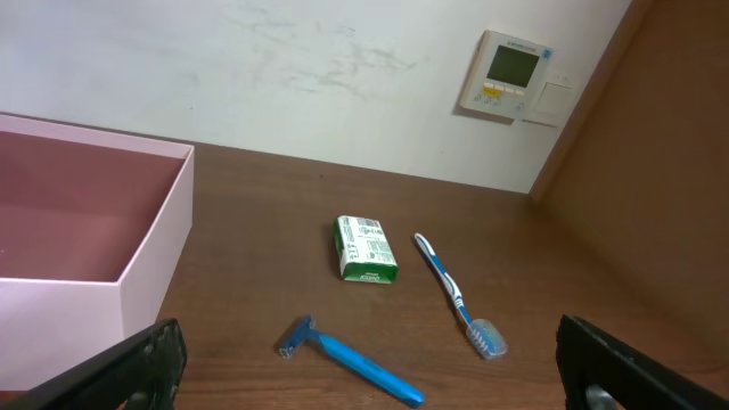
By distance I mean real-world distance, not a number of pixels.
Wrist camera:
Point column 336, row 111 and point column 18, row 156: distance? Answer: Just about 0.397 metres.
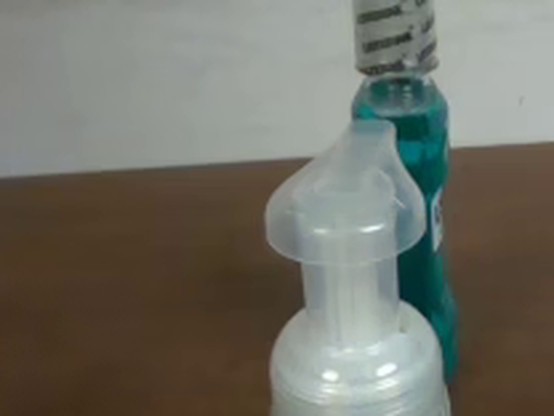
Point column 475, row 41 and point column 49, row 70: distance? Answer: Just about 0.284 metres.
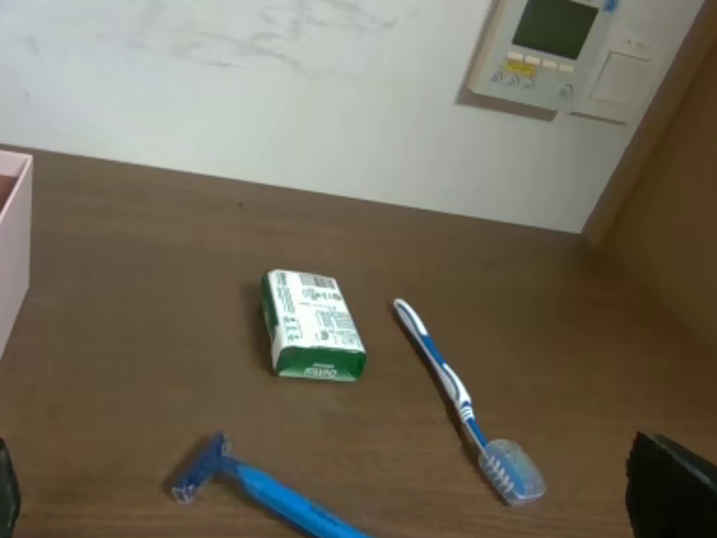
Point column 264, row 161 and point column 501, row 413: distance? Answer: Just about 0.352 metres.
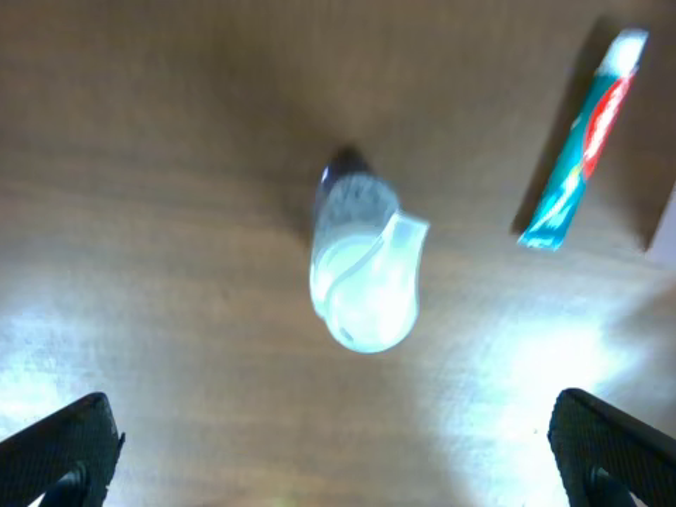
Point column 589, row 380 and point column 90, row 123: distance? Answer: Just about 0.433 metres.
